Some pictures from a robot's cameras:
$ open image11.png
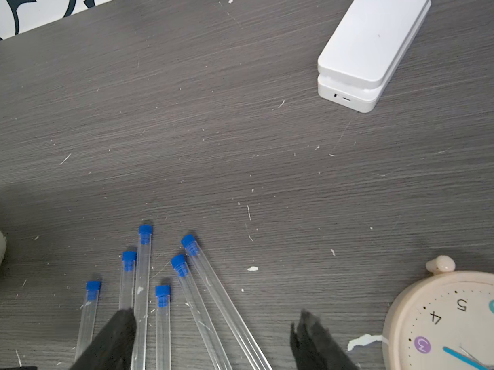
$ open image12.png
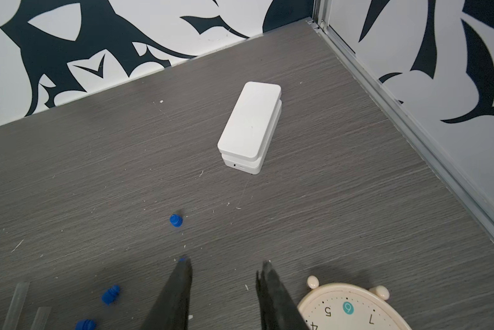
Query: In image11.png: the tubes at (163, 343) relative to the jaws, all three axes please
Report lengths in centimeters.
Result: 6.4 centimetres left / 19.4 centimetres down / 11.6 centimetres forward
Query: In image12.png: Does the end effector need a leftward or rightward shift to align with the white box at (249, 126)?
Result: right
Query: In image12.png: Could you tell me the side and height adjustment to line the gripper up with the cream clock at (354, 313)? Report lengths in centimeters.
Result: 12.7 centimetres right / 15.6 centimetres down
